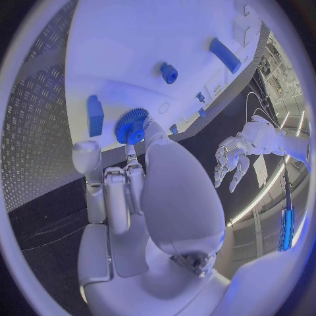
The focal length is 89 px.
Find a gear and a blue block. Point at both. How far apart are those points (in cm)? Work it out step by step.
Gear: at (131, 126), depth ~ 11.9 cm
Blue block: at (95, 115), depth ~ 5.9 cm
Offset in the image plane ~ 1.7 cm
Depth offset = 11.9 - 5.9 = 6.0 cm
Distance = sqrt(offset in the image plane**2 + depth offset**2) = sqrt(1.7**2 + 6.0**2) = 6.2 cm
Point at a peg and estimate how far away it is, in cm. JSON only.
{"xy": [169, 73], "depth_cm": 6.3}
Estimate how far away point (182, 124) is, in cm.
29.3
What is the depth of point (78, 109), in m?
0.06
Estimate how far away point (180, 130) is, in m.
0.34
